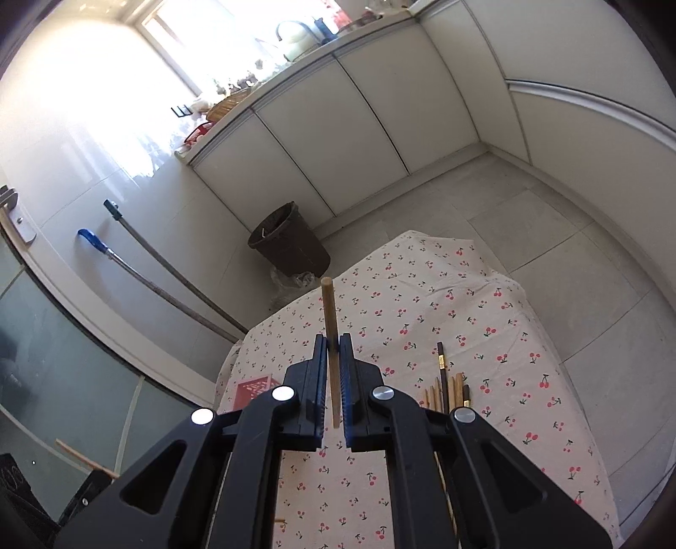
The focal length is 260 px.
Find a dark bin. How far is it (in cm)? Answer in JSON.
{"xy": [285, 239], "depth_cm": 97.7}
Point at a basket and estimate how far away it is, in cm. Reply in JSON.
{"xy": [228, 104], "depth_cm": 92.6}
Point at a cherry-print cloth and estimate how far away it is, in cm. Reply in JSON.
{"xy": [421, 290], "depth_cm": 40.3}
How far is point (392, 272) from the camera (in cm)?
47.2
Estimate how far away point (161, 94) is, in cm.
95.1
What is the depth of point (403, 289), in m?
0.430
